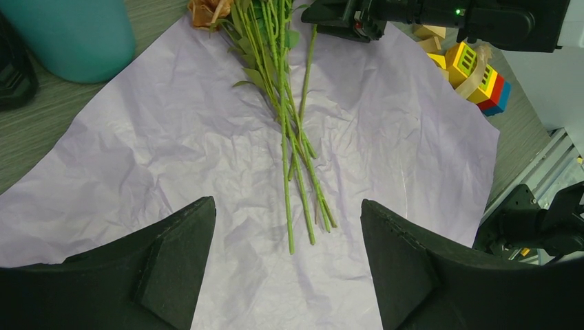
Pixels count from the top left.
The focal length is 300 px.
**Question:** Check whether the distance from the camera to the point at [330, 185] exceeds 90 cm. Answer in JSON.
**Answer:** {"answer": false}

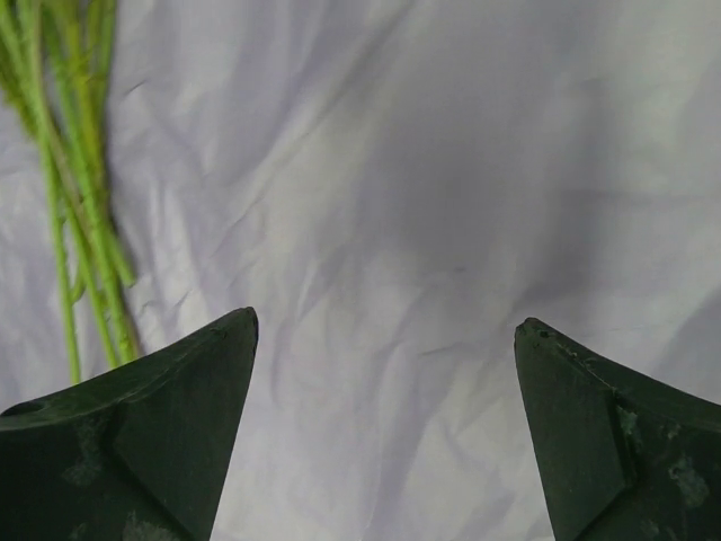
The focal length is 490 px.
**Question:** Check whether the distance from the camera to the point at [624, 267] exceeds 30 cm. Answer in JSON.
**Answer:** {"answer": false}

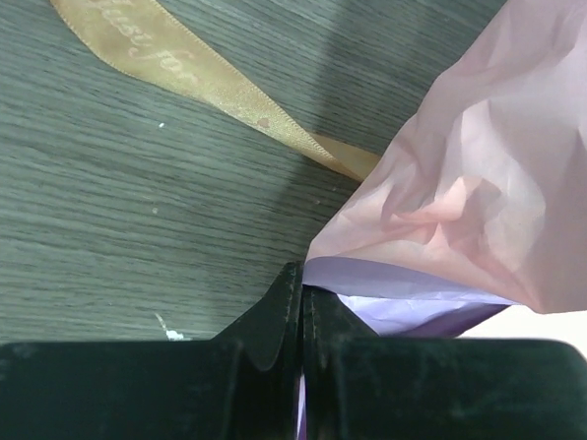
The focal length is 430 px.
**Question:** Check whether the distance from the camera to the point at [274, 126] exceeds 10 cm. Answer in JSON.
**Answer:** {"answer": true}

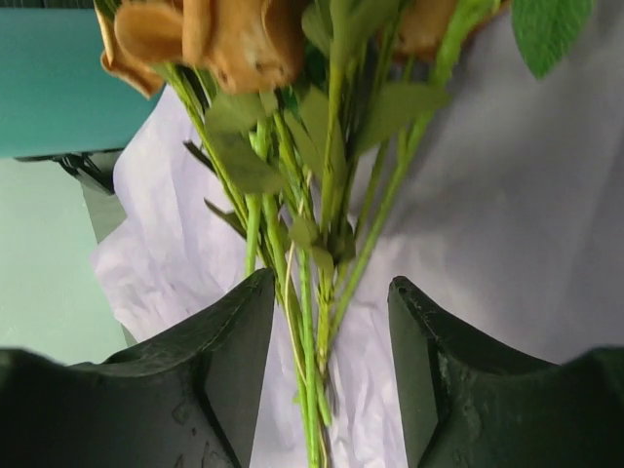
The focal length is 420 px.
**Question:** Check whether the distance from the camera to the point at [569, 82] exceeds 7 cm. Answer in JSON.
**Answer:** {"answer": true}

